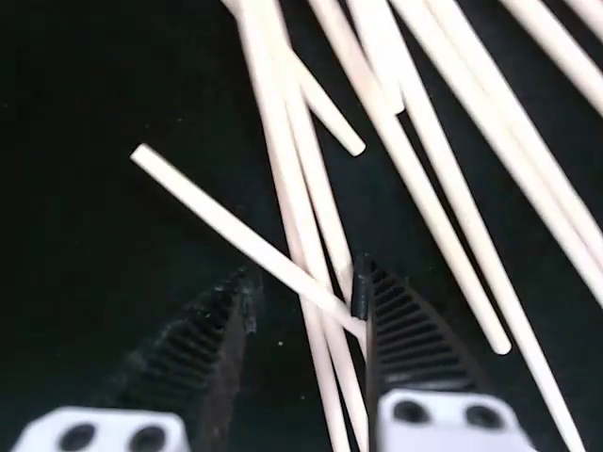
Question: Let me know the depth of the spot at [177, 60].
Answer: Depth: 10.9 cm.

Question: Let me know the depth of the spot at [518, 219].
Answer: Depth: 13.5 cm.

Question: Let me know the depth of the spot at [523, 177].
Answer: Depth: 12.9 cm.

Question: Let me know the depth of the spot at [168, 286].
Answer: Depth: 12.9 cm.

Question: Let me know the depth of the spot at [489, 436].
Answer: Depth: 7.0 cm.

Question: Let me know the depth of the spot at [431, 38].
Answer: Depth: 11.2 cm.

